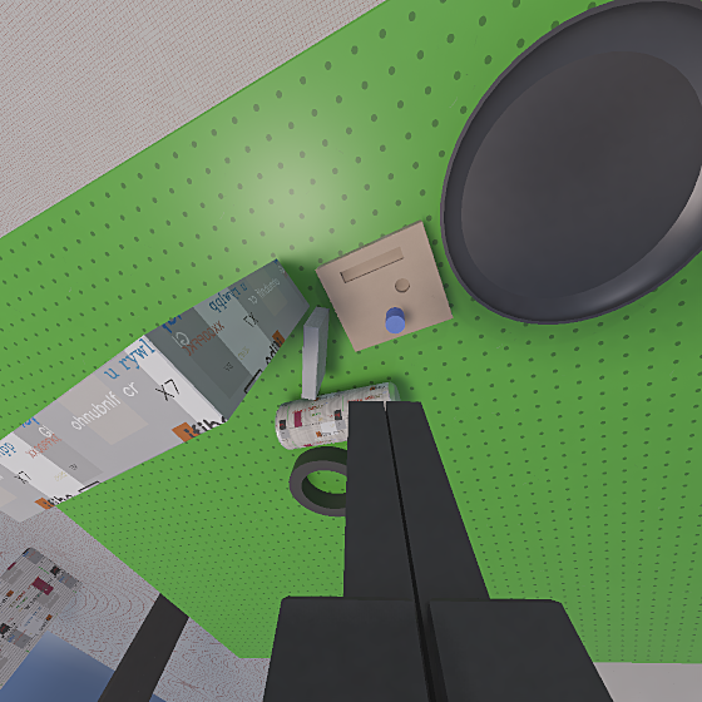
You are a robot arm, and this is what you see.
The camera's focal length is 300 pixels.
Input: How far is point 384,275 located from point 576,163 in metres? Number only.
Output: 0.157
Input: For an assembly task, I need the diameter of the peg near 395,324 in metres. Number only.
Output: 0.017
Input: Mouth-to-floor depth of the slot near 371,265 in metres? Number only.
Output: 0.006
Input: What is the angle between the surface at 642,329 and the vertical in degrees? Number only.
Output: 90
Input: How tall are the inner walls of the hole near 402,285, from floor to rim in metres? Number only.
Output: 0.007
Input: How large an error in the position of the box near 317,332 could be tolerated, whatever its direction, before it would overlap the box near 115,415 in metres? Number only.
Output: 0.006
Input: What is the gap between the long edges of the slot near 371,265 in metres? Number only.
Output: 0.010
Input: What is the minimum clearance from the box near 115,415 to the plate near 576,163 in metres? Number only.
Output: 0.133
